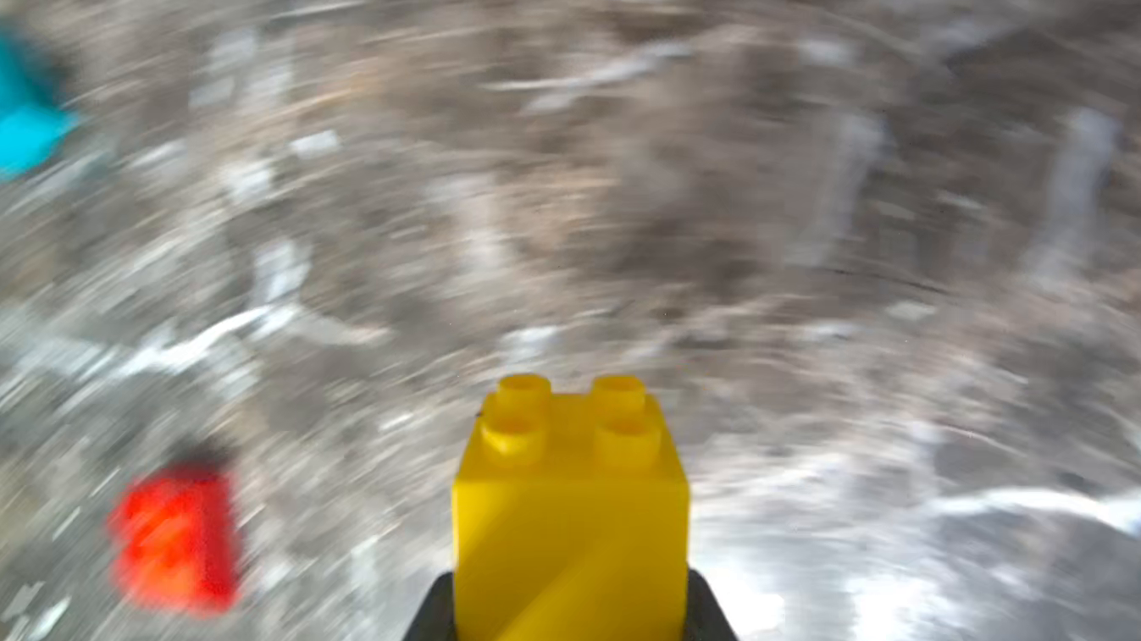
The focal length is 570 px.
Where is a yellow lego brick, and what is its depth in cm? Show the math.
Location: (570, 482)
Endpoints: (454, 558), (686, 562)
Size in the image = √((686 - 454)² + (562 - 558)²) = 232 px
Actual size ≈ 3.1 cm
Depth = focal length × actual size / size in the image = 570 × 3.1 / 232 = 7.6 cm
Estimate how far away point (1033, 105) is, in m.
0.147
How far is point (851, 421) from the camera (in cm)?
16.1
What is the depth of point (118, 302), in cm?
23.3
